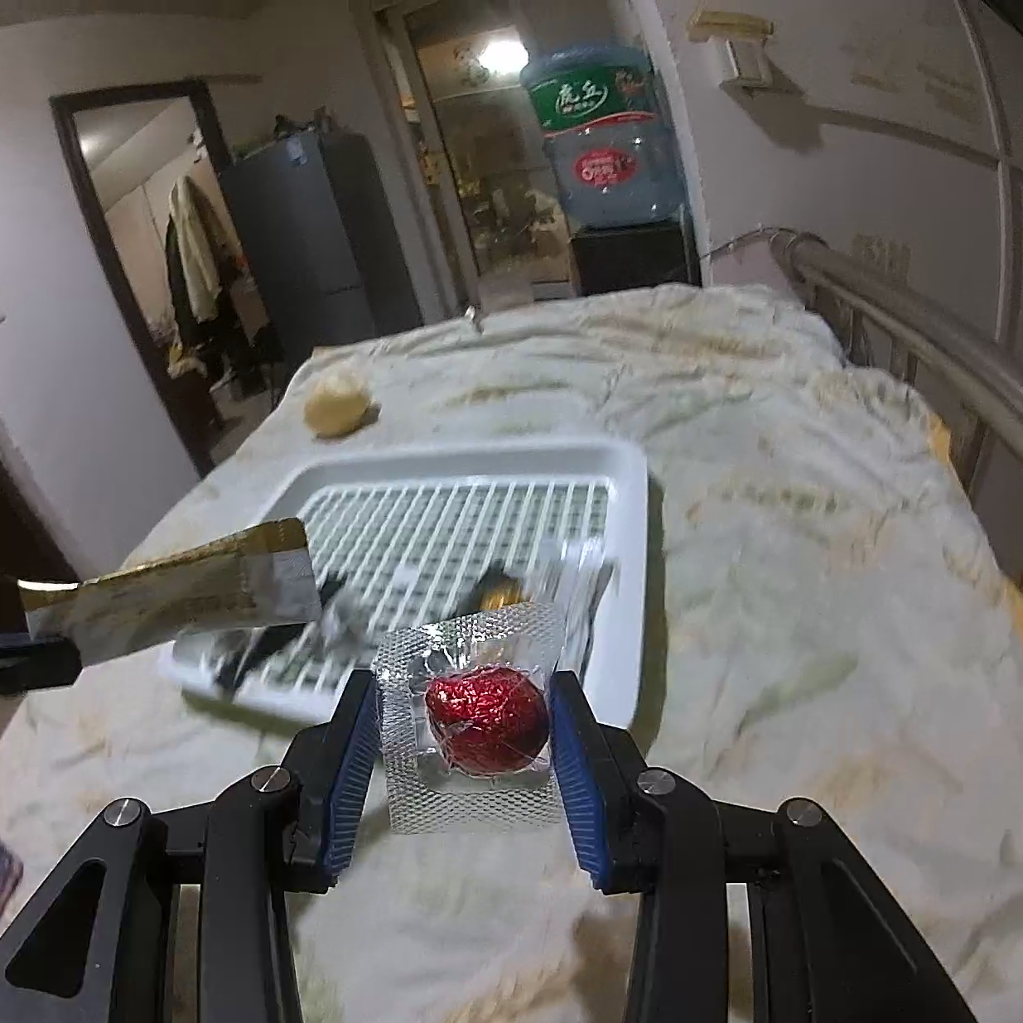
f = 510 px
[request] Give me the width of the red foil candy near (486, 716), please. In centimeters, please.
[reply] about 2.6 cm
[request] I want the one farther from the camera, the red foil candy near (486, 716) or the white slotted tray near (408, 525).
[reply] the white slotted tray
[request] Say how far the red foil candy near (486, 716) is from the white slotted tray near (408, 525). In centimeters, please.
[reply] about 29.7 cm
